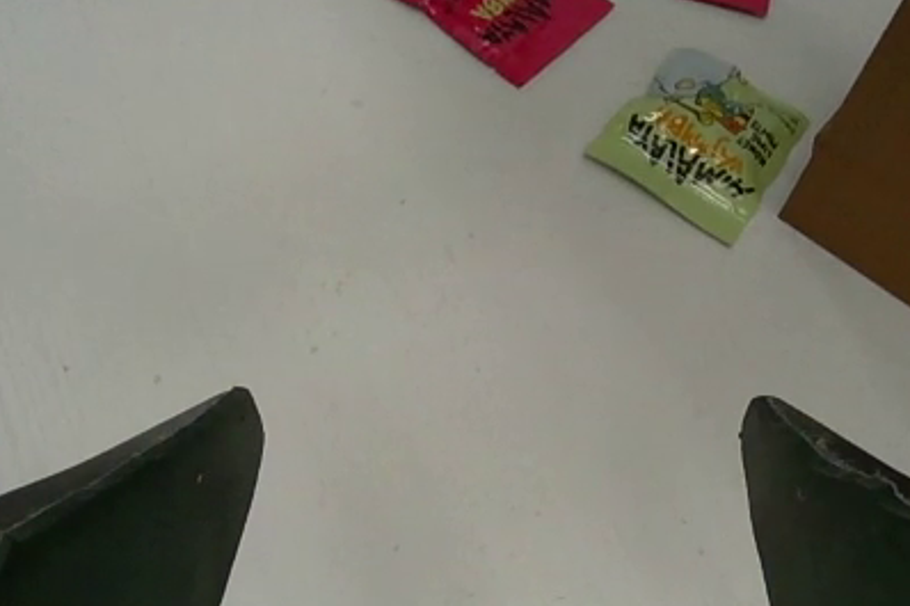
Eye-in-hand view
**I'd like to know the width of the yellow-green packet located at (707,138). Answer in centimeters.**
Approximately 8.2cm

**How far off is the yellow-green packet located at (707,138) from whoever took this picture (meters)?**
Approximately 0.471m

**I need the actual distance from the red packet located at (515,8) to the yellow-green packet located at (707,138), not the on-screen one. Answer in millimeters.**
Approximately 134mm

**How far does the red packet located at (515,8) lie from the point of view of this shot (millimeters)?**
Approximately 504mm

